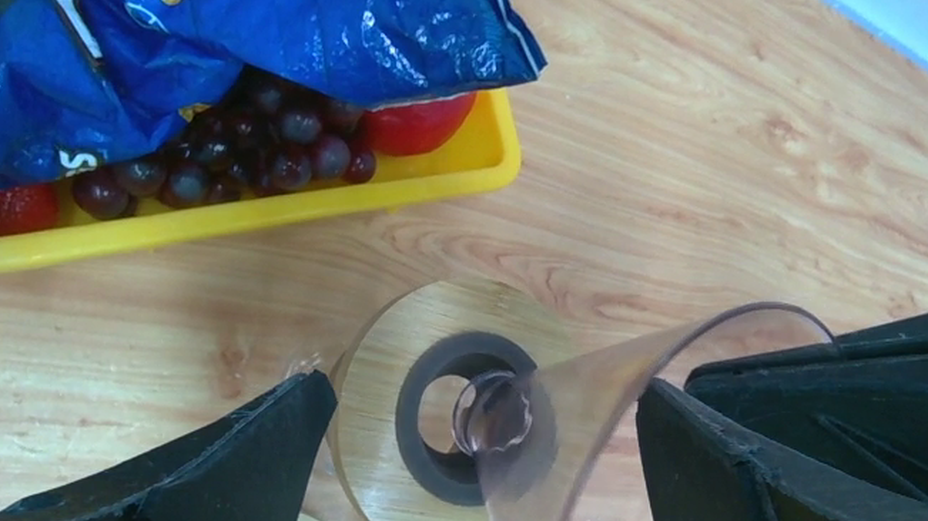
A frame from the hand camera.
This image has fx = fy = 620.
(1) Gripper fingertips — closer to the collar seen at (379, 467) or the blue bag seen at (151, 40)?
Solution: collar
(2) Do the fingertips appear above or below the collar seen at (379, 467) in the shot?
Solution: above
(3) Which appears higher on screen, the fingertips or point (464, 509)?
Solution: the fingertips
